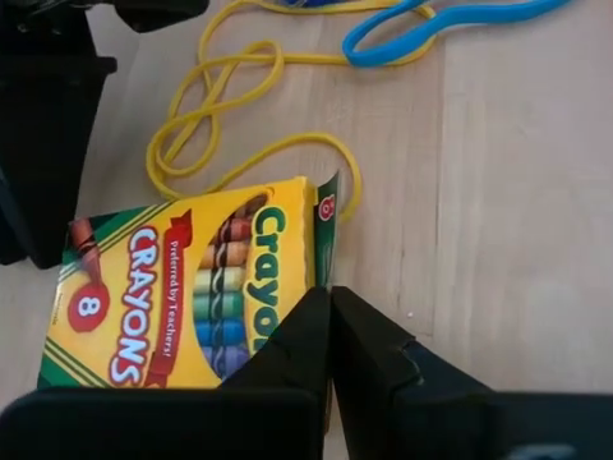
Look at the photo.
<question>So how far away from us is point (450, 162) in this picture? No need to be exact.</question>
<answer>The estimated depth of point (450, 162) from the camera is 0.13 metres.</answer>
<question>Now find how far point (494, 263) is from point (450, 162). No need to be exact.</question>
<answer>From point (450, 162) to point (494, 263) it is 0.03 metres.</answer>
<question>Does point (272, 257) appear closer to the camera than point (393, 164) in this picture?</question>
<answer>yes</answer>
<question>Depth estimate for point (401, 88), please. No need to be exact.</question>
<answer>The distance from the camera to point (401, 88) is 0.14 metres.</answer>
